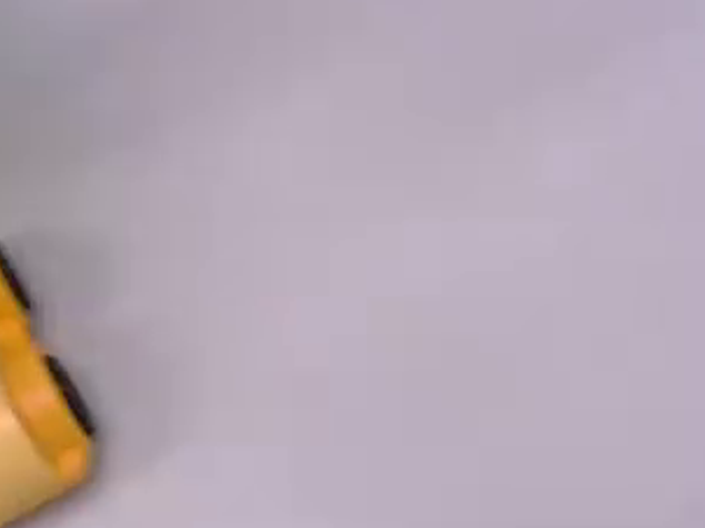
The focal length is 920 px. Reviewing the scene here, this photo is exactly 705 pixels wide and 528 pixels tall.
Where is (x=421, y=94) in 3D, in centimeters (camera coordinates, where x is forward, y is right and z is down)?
(32.9, 2.4, -5.9)

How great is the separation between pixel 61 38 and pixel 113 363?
5.38 inches

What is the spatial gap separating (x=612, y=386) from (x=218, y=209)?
0.138 metres

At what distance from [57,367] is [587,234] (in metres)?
0.170

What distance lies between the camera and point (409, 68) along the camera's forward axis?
335 millimetres

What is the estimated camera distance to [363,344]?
28.3 cm

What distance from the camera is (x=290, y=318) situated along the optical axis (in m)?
0.287

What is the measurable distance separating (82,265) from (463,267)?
0.124 meters

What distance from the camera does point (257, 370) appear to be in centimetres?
27.9

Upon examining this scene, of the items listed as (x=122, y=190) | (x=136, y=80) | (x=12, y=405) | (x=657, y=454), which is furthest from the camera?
(x=136, y=80)

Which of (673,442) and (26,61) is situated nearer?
(673,442)

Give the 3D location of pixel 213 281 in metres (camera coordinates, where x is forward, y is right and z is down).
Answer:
(0.293, -0.045, 0.006)

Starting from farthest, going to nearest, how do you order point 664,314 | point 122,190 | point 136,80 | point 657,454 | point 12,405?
point 136,80 → point 122,190 → point 664,314 → point 657,454 → point 12,405

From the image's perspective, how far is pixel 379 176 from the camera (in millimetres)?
312

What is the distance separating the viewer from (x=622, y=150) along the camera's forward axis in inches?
12.51

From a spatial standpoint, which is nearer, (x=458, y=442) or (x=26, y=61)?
(x=458, y=442)

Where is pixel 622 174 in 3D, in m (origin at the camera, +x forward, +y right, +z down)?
(0.313, 0.089, -0.030)

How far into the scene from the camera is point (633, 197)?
30.8 centimetres

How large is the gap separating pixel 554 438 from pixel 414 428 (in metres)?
0.041

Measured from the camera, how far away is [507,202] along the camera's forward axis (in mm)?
307

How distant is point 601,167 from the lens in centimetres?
31.5

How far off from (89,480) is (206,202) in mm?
100

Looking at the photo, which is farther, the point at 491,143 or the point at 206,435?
the point at 491,143
